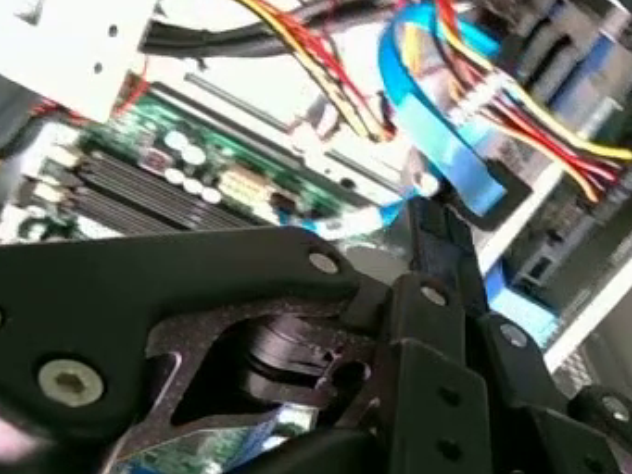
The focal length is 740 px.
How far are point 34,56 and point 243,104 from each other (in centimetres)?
17.1

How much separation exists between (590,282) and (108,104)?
14.7 centimetres

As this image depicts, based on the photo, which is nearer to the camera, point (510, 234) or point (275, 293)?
point (275, 293)

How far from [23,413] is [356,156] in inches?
11.90

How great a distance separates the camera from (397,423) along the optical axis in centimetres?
8.2

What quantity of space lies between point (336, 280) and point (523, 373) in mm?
35

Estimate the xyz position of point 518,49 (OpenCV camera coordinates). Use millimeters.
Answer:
(79, -73, 286)

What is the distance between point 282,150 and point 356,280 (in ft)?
0.80

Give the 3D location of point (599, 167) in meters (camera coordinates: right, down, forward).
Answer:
(0.078, -0.019, 0.197)

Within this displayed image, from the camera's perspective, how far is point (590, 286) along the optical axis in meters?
0.22

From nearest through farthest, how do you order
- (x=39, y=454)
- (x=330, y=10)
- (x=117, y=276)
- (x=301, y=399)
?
(x=39, y=454) → (x=117, y=276) → (x=301, y=399) → (x=330, y=10)

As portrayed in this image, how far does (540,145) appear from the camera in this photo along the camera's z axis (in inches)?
7.71

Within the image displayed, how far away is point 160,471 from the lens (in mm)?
454

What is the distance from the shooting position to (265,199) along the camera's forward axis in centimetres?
35.4

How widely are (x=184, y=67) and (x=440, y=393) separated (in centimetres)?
27.8

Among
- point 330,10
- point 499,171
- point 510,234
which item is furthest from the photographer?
point 330,10

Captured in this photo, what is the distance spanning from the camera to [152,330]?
0.286 feet

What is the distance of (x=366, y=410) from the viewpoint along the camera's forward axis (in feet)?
0.31

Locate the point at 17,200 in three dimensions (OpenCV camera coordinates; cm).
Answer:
(-14.5, -1.7, 37.4)

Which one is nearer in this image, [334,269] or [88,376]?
[88,376]

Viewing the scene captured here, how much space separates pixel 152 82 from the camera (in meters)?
0.35

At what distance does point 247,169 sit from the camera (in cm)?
35.3

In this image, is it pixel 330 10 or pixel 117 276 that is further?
pixel 330 10
